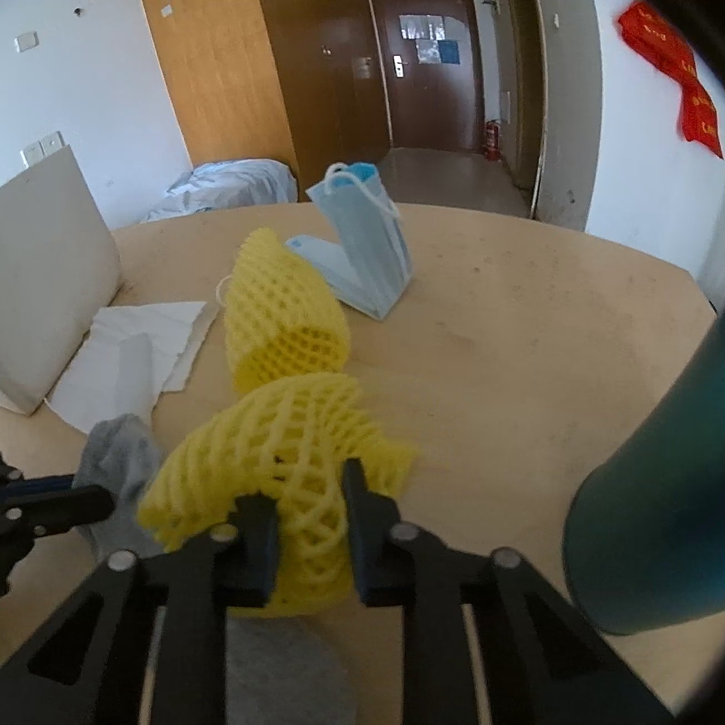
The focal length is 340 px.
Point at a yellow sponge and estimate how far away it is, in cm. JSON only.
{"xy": [285, 320], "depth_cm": 13.6}
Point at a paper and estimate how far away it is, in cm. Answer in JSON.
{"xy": [139, 353], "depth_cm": 21.2}
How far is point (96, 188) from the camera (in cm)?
100.1
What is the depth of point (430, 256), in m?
0.238
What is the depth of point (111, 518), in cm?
12.8
